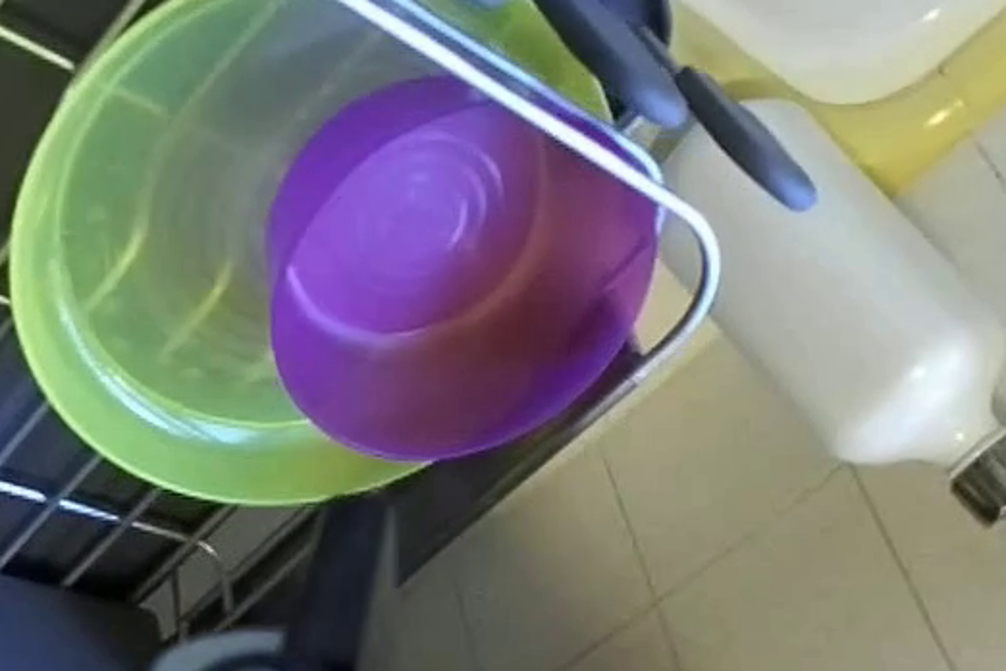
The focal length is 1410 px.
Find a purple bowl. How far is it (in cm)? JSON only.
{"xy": [463, 263], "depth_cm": 45.6}
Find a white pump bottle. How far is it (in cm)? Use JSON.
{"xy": [868, 301], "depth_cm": 47.6}
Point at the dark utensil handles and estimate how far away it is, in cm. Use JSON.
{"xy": [606, 41], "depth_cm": 33.3}
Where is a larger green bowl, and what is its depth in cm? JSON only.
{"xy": [135, 263], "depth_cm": 41.4}
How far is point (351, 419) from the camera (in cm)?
42.2
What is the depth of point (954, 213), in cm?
56.3
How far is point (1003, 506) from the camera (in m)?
0.479
